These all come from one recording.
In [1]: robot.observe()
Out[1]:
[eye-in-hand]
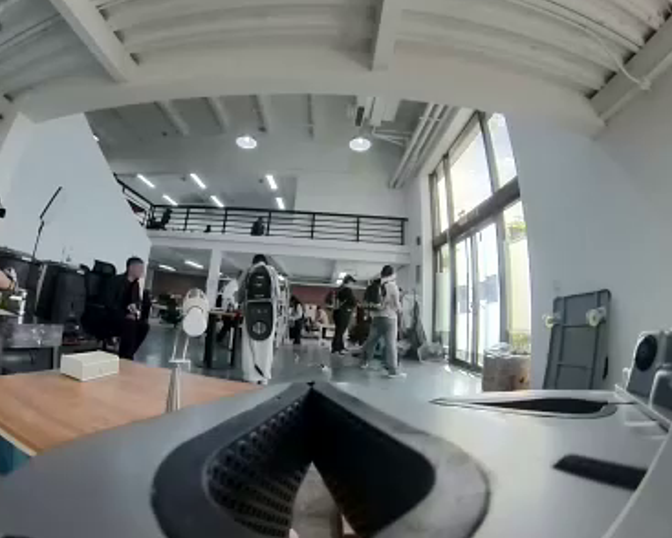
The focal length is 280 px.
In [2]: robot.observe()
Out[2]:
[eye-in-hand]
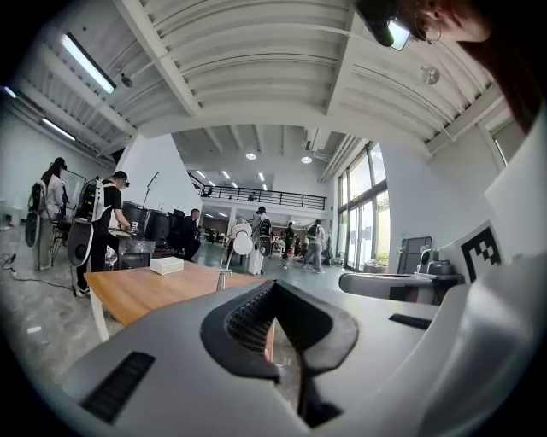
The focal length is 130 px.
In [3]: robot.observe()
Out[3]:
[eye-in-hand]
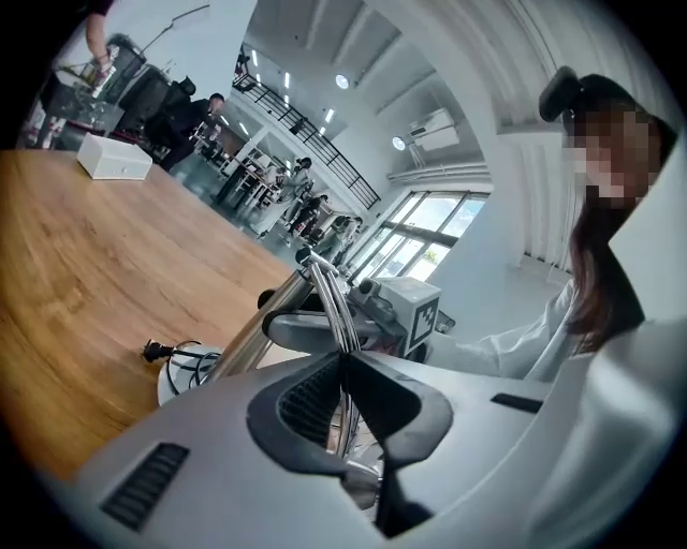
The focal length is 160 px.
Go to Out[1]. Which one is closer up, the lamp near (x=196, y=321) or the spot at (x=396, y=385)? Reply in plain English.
It's the lamp near (x=196, y=321).
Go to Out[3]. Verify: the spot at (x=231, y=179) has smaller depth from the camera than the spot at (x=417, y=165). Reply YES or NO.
YES
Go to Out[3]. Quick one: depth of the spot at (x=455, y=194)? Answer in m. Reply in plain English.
I'd estimate 4.1 m.
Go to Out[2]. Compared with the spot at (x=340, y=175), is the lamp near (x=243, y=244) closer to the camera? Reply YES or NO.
YES
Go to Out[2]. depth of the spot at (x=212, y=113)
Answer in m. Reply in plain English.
That's 1.5 m.
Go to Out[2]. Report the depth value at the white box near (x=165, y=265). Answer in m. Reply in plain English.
Depth: 0.7 m.
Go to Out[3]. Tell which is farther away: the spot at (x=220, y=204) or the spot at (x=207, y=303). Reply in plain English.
The spot at (x=220, y=204).
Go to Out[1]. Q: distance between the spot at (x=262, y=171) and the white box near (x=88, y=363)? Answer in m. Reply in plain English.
About 6.9 m apart.
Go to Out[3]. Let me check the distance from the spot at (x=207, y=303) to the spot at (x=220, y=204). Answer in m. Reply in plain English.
Estimated: 3.1 m.
